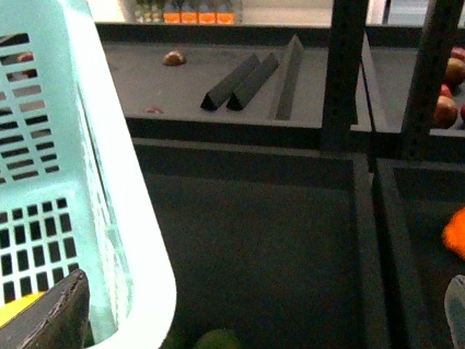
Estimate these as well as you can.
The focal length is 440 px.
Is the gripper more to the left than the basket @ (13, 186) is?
No
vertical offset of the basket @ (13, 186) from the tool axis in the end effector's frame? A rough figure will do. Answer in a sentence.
The gripper should go 5 inches down.
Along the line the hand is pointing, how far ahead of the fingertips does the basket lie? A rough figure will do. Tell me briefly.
Estimated 11 inches.
